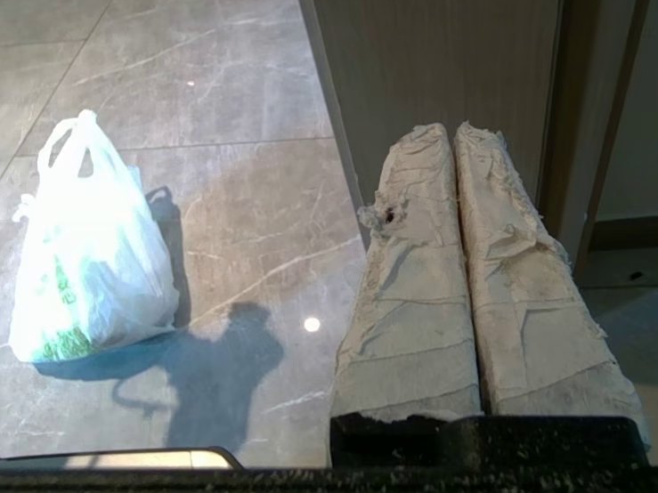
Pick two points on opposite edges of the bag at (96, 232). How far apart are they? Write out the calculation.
Real size ≈ 34.9 cm
Endpoints: (93, 353), (100, 126)
Size in pixels = √((100 − 93)² + (353 − 126)²) = 227 px
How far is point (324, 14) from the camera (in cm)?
42.9
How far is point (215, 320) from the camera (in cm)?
90.9
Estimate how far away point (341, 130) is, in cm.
52.0
